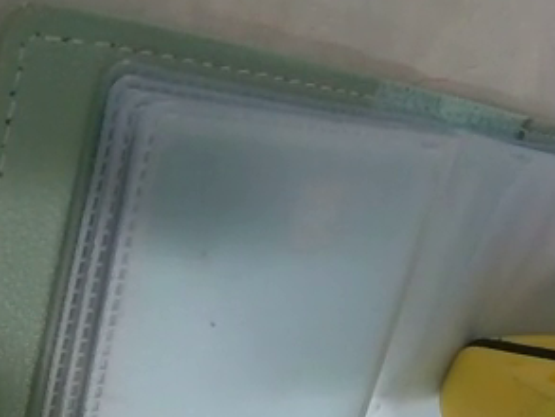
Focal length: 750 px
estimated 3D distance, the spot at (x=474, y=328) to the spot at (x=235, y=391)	62 millimetres
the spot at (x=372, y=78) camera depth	117 millimetres
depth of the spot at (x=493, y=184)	142 millimetres
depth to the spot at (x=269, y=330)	118 millimetres
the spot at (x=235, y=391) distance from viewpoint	118 millimetres
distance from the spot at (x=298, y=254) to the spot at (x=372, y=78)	30 millimetres
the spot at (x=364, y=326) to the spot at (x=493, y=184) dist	38 millimetres
